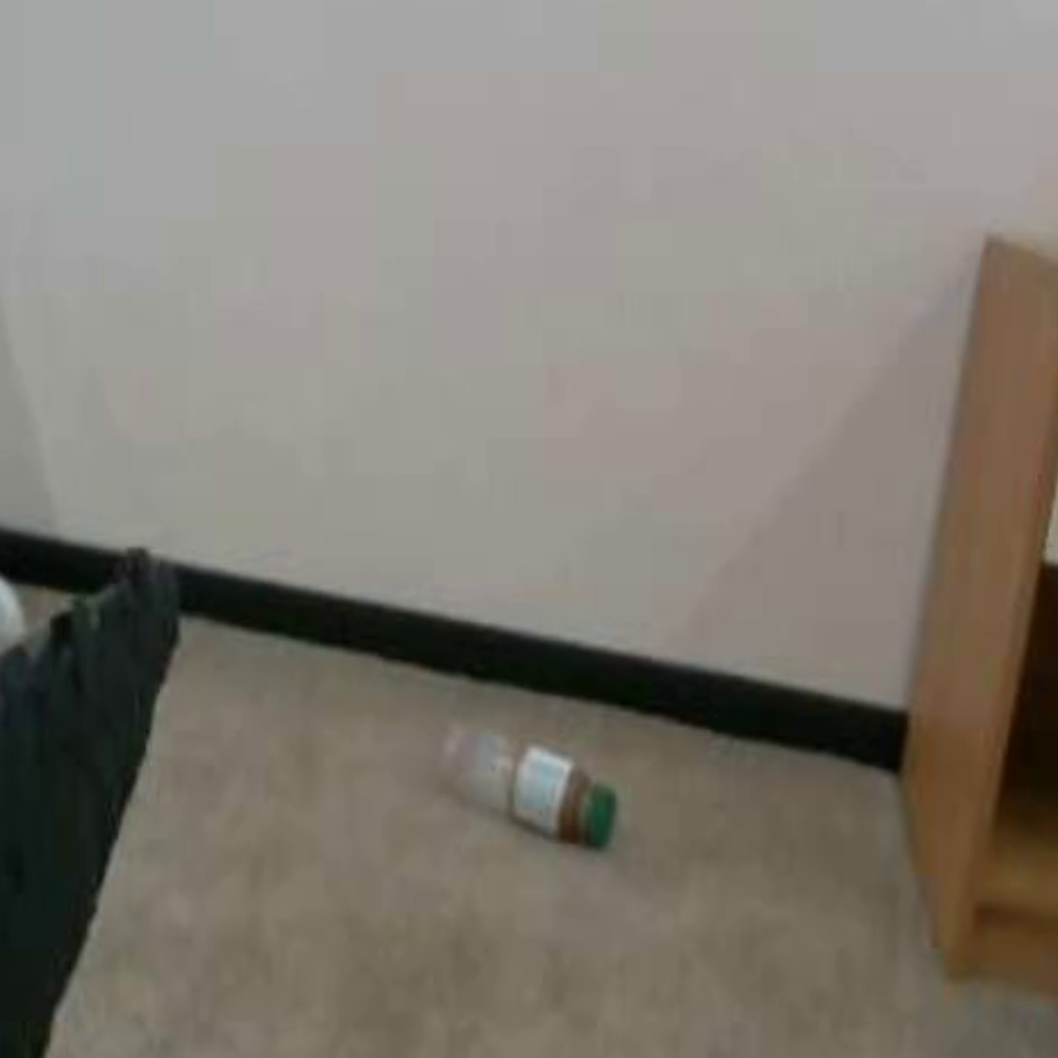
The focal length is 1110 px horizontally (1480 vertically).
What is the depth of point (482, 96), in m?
1.103
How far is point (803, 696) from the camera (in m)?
1.205
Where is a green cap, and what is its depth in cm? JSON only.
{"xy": [598, 810], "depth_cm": 100.8}
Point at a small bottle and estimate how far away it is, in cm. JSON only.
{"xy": [532, 787], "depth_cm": 101.4}
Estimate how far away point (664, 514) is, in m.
1.186
